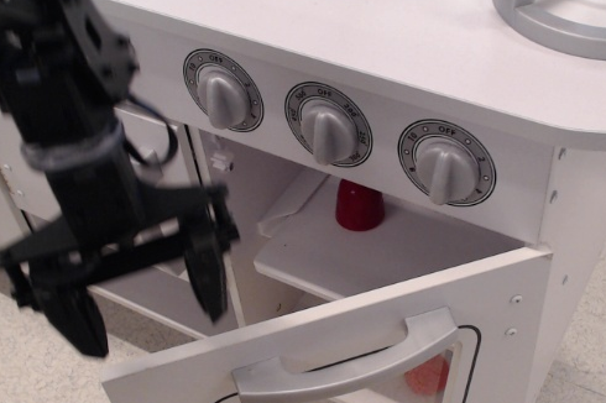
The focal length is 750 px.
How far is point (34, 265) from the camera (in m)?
0.33
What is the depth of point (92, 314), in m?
0.36
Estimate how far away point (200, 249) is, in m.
0.34
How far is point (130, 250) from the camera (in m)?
0.34
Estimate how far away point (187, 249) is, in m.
0.34
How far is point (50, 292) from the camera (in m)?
0.33
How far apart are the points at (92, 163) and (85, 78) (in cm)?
3.2
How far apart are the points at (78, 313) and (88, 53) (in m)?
0.12
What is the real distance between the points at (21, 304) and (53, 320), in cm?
1.6
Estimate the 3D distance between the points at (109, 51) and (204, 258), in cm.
9.9
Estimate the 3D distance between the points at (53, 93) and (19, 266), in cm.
9.0
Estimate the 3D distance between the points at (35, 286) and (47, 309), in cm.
1.2
